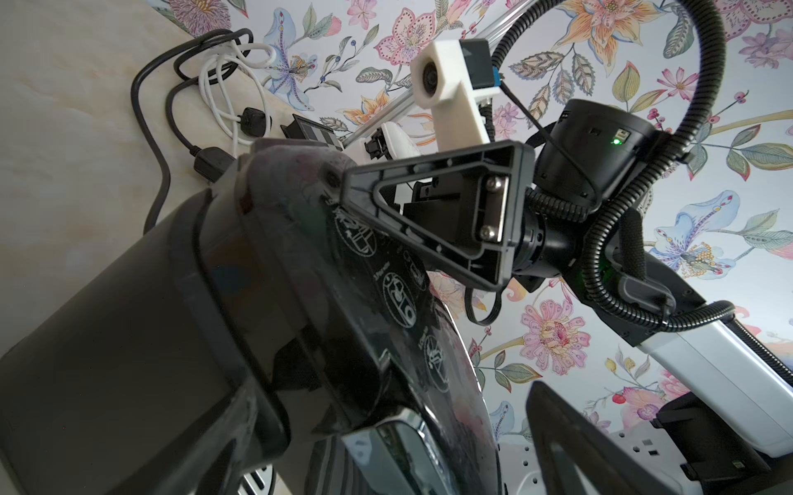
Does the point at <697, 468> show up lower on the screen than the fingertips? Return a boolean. true
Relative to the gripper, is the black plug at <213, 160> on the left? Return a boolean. true
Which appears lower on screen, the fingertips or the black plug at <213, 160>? the fingertips
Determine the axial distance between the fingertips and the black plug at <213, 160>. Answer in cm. 27.3
